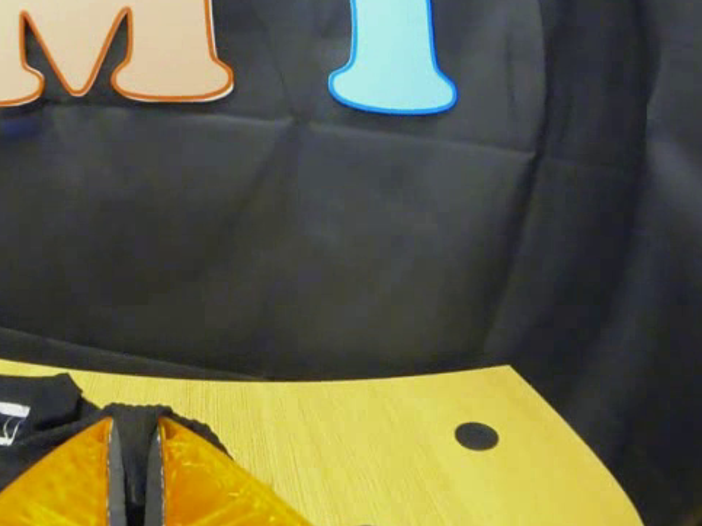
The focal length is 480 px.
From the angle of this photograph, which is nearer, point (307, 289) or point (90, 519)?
point (90, 519)

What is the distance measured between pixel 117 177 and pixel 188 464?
49.7 centimetres

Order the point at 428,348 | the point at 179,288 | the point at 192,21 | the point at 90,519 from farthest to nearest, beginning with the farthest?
the point at 428,348 → the point at 179,288 → the point at 192,21 → the point at 90,519

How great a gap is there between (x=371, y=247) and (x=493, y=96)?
0.274 meters

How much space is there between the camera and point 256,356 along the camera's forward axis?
0.608 metres

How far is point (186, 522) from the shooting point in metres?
0.084

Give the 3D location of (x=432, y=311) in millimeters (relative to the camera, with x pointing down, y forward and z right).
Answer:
(70, 635, 113)

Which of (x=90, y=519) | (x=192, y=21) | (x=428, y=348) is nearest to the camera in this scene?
(x=90, y=519)

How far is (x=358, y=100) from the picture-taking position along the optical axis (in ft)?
1.794

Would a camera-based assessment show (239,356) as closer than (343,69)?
No

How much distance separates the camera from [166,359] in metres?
0.586

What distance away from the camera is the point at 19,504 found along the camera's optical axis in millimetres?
73

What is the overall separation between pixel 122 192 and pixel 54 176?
0.092 m

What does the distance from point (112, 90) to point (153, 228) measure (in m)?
0.198

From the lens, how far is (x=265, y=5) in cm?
49.2

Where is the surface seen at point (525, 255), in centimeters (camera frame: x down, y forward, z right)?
(-1.0, 64.3, 25.2)

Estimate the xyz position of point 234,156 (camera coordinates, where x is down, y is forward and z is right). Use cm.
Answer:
(-14.2, 53.5, -13.0)

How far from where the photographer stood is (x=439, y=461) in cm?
42.0

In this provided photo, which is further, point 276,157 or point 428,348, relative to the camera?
point 428,348

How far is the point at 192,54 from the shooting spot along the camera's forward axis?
0.488 metres

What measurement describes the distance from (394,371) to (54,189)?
1.716ft

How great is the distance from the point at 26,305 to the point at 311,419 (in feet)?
1.347

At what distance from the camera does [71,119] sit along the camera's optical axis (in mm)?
475
